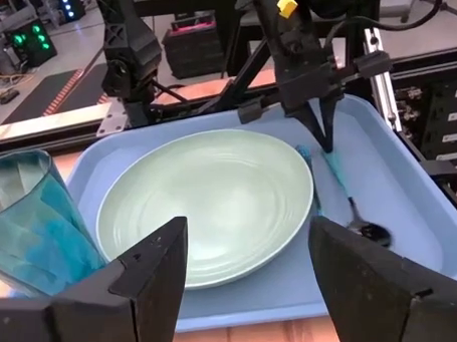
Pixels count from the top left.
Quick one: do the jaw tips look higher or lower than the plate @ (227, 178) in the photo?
lower
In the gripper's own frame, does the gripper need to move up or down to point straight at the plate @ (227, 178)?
down
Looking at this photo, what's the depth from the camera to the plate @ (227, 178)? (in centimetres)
42.2
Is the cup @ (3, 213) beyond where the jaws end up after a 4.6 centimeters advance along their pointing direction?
yes
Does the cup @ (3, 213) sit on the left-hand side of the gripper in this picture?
yes
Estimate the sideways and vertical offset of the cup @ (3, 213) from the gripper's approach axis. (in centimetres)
left by 15.3, down by 3.8
